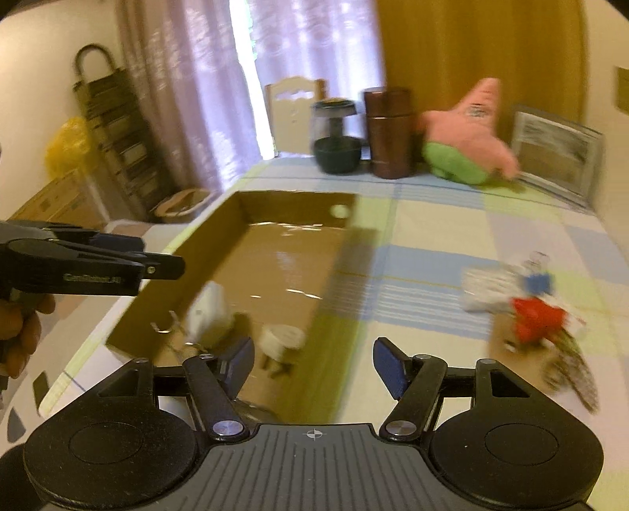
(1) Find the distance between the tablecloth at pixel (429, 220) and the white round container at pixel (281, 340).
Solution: My estimate is 32.8 centimeters.
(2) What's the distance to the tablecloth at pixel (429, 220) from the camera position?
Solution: About 46.2 centimeters from the camera.
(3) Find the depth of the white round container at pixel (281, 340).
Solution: 26.3 centimeters.
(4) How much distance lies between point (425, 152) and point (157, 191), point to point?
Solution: It comes to 210.2 centimeters.
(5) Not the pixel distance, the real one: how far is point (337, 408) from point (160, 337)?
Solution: Best guess: 23.5 centimeters.
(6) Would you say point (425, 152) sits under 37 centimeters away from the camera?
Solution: No.
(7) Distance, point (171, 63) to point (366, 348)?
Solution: My estimate is 202.6 centimeters.
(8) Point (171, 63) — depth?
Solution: Looks like 144.8 centimeters.
